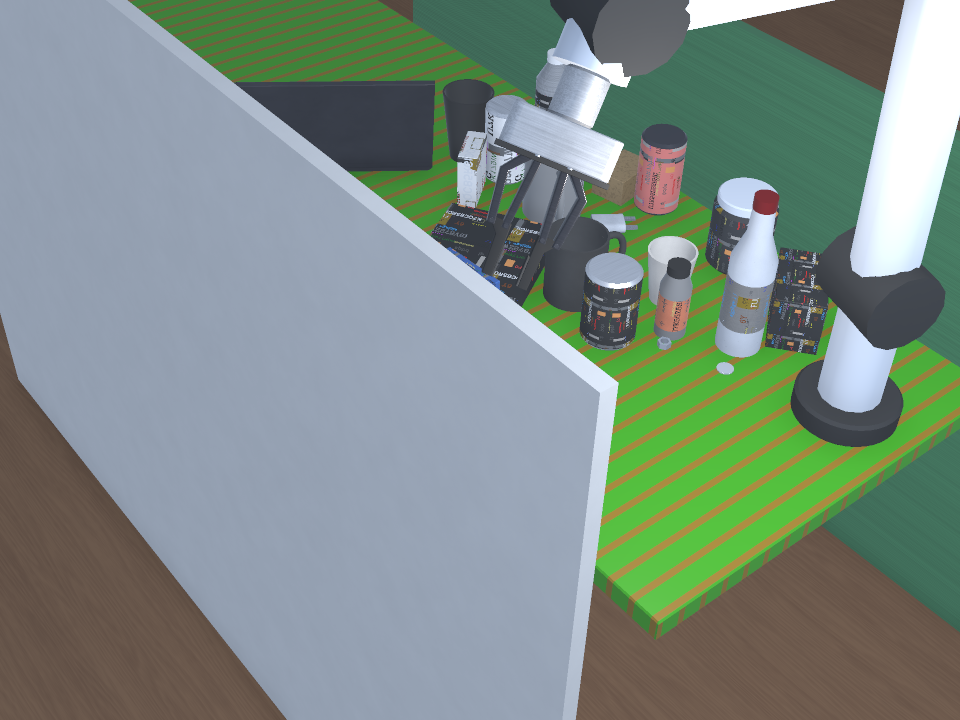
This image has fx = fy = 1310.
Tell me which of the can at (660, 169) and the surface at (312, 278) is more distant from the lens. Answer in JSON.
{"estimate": "can at (660, 169)"}

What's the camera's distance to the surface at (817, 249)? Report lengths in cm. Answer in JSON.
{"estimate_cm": 224}

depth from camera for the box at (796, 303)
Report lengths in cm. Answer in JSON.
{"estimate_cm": 167}

